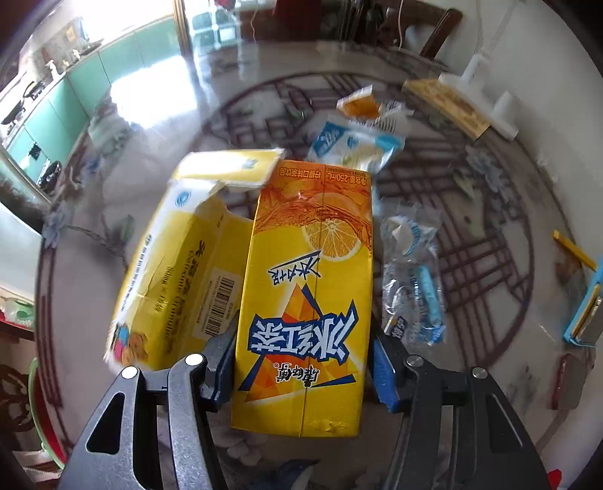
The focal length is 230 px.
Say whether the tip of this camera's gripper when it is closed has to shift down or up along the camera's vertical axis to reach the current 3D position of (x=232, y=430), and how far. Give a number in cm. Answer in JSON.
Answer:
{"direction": "down", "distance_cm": 8.4}

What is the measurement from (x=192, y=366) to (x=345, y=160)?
190 mm

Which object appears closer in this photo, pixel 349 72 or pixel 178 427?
pixel 178 427

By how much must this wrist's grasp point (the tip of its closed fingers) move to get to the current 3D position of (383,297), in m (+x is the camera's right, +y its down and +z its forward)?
(0.058, -0.004, 0.026)

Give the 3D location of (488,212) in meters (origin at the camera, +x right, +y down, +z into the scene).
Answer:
(0.217, -0.049, 0.202)

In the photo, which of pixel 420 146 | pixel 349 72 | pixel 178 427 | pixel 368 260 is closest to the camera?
pixel 178 427

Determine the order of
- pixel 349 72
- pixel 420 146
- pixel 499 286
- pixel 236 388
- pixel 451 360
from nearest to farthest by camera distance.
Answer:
pixel 236 388
pixel 451 360
pixel 499 286
pixel 420 146
pixel 349 72

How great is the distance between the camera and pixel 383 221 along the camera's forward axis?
0.178 metres

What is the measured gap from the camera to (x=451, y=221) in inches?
7.50

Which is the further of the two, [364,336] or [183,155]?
[183,155]

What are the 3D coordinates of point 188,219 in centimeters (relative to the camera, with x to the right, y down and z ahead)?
(-5.9, -1.8, 11.0)

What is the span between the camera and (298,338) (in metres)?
0.089

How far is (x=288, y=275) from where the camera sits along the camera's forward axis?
97 mm

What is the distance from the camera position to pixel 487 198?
0.210 metres

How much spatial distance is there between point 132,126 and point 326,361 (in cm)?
35.4

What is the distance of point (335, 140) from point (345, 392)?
199 mm

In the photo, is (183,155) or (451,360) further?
(183,155)

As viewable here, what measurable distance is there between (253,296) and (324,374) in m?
0.043

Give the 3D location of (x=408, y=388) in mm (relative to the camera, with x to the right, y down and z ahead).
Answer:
(37, 47, 65)

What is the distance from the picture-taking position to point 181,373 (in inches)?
2.61

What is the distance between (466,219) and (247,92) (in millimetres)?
305

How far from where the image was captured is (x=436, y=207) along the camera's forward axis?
0.640 feet

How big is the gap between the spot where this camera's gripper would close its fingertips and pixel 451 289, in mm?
131

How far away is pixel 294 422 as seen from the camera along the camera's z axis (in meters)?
0.077

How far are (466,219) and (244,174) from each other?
216 mm

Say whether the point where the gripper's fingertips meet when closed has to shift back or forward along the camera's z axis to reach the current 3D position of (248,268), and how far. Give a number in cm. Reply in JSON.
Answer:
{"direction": "back", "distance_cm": 3.5}

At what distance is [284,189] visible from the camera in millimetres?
108
